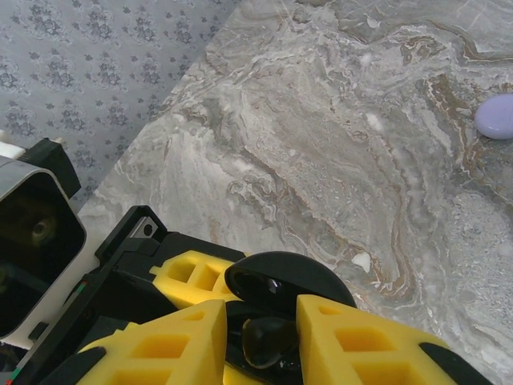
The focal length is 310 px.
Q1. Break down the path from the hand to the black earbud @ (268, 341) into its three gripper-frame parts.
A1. right by 0.2 cm, down by 0.6 cm, back by 0.6 cm

